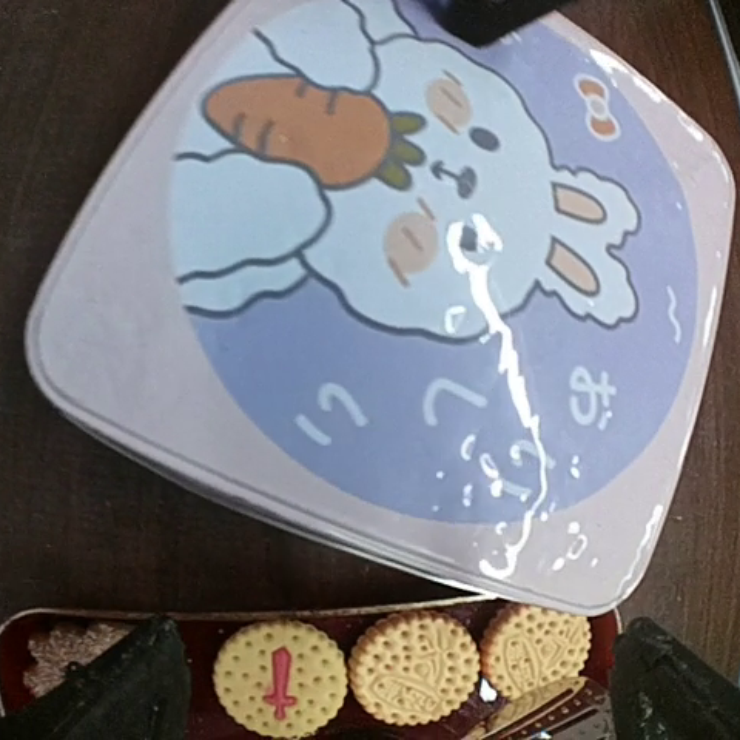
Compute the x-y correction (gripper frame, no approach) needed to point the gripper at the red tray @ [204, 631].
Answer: 2.7 inches to the left, 2.3 inches down.
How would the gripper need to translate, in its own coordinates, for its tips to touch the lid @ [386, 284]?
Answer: 0.1 inches to the left, 2.3 inches up, 2.1 inches forward.
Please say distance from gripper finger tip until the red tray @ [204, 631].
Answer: Around 4.0 inches.
